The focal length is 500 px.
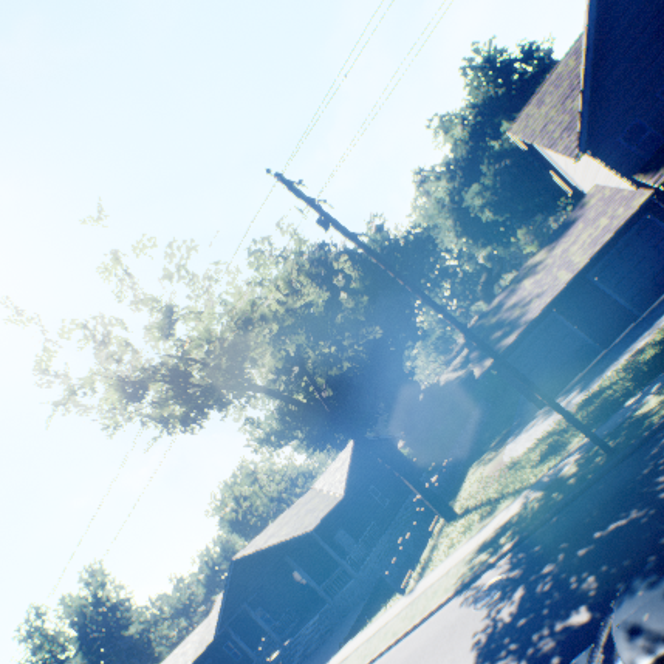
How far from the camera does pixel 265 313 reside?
84.9 ft

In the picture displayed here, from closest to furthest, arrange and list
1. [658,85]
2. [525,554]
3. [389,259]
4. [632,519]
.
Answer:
[632,519], [525,554], [658,85], [389,259]

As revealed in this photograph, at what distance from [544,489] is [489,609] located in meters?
4.62

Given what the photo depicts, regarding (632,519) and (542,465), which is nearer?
(632,519)

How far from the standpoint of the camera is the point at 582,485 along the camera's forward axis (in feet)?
40.5

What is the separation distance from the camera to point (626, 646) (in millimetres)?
4116

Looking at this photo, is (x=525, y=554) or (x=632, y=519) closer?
(x=632, y=519)

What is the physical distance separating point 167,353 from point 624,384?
63.0 feet

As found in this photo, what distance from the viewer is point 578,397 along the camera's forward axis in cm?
2082

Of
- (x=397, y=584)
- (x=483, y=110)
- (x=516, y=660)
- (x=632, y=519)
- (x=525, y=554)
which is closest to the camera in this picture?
(x=516, y=660)

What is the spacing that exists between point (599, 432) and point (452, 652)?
7704 millimetres

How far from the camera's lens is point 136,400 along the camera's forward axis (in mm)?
24342

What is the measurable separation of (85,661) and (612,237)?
90.7 metres

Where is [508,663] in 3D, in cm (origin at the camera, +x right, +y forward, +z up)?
(330, 863, -618)

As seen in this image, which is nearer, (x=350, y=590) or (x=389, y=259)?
(x=350, y=590)

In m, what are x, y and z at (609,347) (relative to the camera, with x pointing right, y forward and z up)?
(12.99, 23.54, -0.83)

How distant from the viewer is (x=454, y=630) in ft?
39.0

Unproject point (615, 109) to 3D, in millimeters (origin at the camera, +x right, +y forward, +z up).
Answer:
(12238, 22965, 9472)

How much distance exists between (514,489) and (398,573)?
20.2 ft

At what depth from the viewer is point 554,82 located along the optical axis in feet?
90.6

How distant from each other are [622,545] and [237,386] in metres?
15.4

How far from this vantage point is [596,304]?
23.8 m

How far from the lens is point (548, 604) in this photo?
30.1 ft
